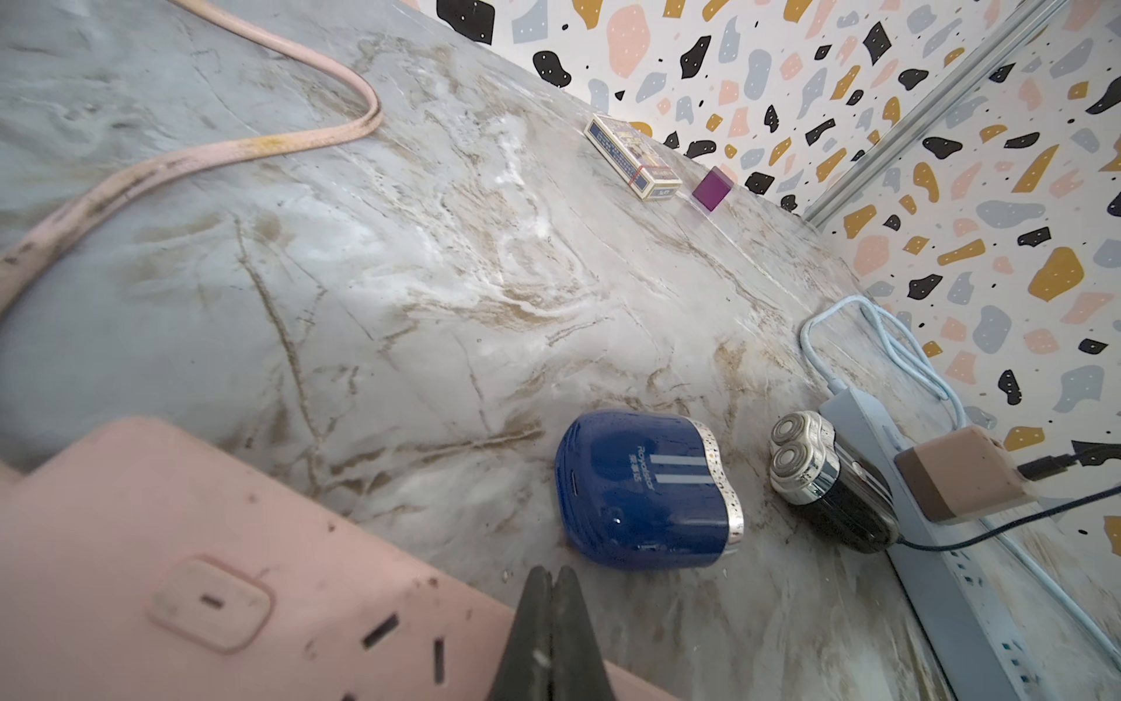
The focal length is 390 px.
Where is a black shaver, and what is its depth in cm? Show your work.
Pixel: (831, 486)
Endpoints: (802, 514), (858, 461)
Span in the image = sqrt((858 - 802)**2 + (514 - 461)**2) = 77 px
Physical span ~ 4.2 cm
Depth = focal length * physical span / span in the image = 390 * 4.2 / 77 = 21.3 cm
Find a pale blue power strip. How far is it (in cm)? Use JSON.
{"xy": [971, 582], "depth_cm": 21.8}
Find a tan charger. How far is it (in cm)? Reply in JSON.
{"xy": [958, 474], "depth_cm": 22.2}
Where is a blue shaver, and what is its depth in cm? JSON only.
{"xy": [641, 490], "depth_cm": 13.1}
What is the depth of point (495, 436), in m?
0.150
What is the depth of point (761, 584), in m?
0.177
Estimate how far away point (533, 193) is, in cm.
26.2
